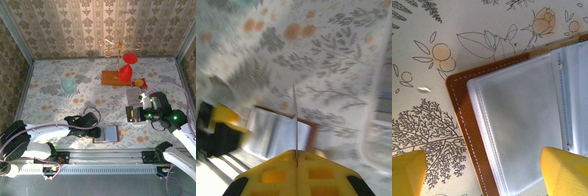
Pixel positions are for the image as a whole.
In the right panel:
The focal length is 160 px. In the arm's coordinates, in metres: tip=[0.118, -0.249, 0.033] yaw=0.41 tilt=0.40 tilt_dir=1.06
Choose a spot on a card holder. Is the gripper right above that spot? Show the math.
Card holder: at (519, 123)
Where the gripper would land: (477, 146)
Error right in the image ≈ 0.028 m
Error up in the image ≈ 0.015 m
Image right, in the arm's axes = (cos(yaw), sin(yaw)) = (cos(0.41), sin(0.41)) = (0.917, 0.399)
Image up, in the arm's axes = (-sin(yaw), cos(yaw)) = (-0.399, 0.917)
Move = error right × image right + error up × image up = 0.028 × (0.917, 0.399) + 0.015 × (-0.399, 0.917) = (0.020, 0.025) m
Goal = tip + move = (0.118, -0.249) + (0.020, 0.025) = (0.138, -0.224) m
Length of the move = √(0.020² + 0.025²) = 0.032 m
Lined up (within 0.02 m)? 0.032 ≥ 0.02, so no
